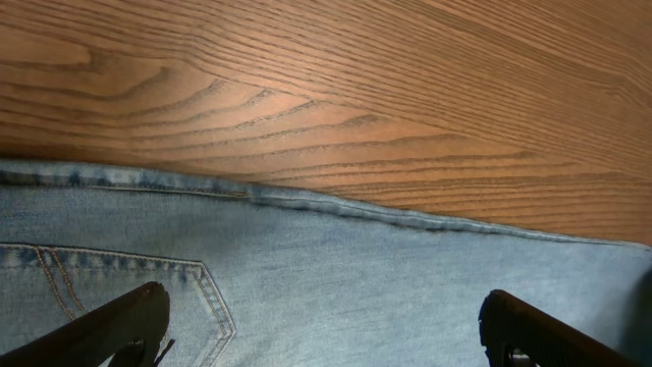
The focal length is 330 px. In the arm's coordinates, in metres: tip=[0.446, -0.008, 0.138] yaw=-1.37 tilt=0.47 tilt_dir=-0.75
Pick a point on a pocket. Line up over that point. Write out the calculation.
Pocket: pixel (62, 280)
Where the gripper would land: (243, 196)
Error right in the picture ≈ -0.109 m
Error up in the picture ≈ -0.043 m
Picture right, in the arm's axes = (cos(yaw), sin(yaw)) = (cos(-1.37), sin(-1.37)) = (0.199, -0.980)
Picture up, in the arm's axes = (-sin(yaw), cos(yaw)) = (0.980, 0.199)
Move = error right × picture right + error up × picture up = -0.109 × (0.199, -0.980) + (-0.043) × (0.980, 0.199) = (-0.064, 0.098) m
Goal = tip + move = (0.446, -0.008) + (-0.064, 0.098) = (0.382, 0.090) m
Distance to move = √((-0.064)² + 0.098²) = 0.117 m
Lined up to begin with (within 0.02 m)? 0.117 ≥ 0.02, so no
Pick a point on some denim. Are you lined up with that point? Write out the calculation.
Denim: pixel (313, 279)
Where the gripper would land: (243, 196)
Error right in the picture ≈ 0.052 m
Error up in the picture ≈ -0.072 m
Picture right, in the arm's axes = (cos(yaw), sin(yaw)) = (cos(-1.37), sin(-1.37)) = (0.199, -0.980)
Picture up, in the arm's axes = (-sin(yaw), cos(yaw)) = (0.980, 0.199)
Move = error right × picture right + error up × picture up = 0.052 × (0.199, -0.980) + (-0.072) × (0.980, 0.199) = (-0.060, -0.065) m
Goal = tip + move = (0.446, -0.008) + (-0.060, -0.065) = (0.386, -0.073) m
Distance to move = √((-0.060)² + (-0.065)²) = 0.088 m
Lined up (within 0.02 m)? 0.088 ≥ 0.02, so no
